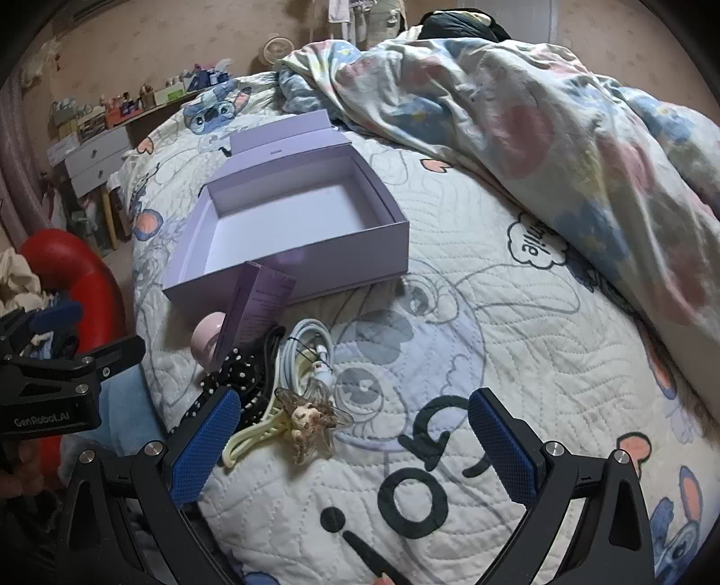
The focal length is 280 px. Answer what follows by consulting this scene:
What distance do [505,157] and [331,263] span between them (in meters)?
0.310

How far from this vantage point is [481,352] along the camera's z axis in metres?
0.221

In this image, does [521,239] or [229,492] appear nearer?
[229,492]

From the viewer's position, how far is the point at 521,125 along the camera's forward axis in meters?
0.277

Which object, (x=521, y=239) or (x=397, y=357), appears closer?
(x=397, y=357)

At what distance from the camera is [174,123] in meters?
0.530

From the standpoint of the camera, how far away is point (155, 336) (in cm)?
23.2

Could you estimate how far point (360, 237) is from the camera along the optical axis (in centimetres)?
21.2

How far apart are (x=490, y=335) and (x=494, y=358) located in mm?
23

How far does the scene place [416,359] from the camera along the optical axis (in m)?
0.221

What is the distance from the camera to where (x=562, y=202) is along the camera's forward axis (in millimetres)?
262

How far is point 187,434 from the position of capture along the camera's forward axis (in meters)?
0.070

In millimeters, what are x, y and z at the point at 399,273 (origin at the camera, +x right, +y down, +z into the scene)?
(41, -32, 254)

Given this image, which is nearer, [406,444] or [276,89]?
[406,444]

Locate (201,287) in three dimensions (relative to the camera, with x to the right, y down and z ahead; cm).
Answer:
(-13.0, -1.7, 20.9)

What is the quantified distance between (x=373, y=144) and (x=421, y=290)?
37.7 cm

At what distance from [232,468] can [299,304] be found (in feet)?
0.506
